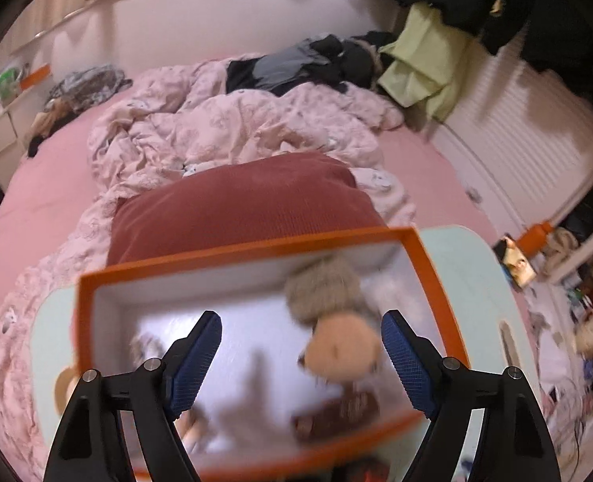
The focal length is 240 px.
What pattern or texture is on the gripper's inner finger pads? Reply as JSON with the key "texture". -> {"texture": "fine grid of small raised dots"}
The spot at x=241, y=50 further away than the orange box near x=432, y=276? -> Yes.
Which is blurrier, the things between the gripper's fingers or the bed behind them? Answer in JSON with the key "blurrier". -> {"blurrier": "the things between the gripper's fingers"}
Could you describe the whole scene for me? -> A two-fingered black gripper reaches over an open, white-lined container with an orange rim, which holds a few small items, including a tan rounded one and a fuzzy greyish one. It rests on a pale green surface in front of a messy bed with pink sheets, a crumpled patterned cover and a reddish-brown cushion. Clothes are piled on the bed and hang at the upper right, and more clutter lies on the right side.
